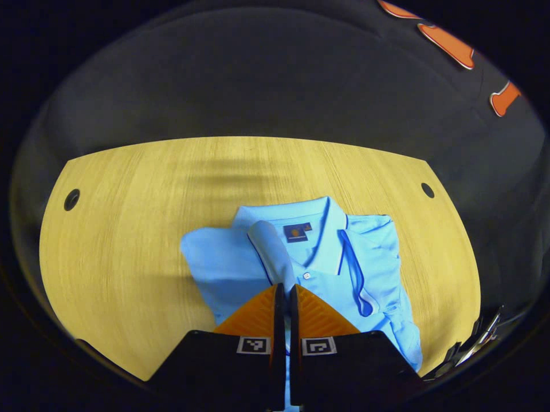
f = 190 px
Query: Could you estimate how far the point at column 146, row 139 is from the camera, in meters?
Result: 0.296 meters, roughly.
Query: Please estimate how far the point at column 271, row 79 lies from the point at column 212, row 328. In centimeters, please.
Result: I'd say 38.8 centimeters.
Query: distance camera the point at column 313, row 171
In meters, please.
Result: Roughly 0.327 meters from the viewpoint.
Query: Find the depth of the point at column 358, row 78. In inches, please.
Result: Approximately 7.9 inches.
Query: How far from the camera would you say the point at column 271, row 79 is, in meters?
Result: That's 0.213 meters.
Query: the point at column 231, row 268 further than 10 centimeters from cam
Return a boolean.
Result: True
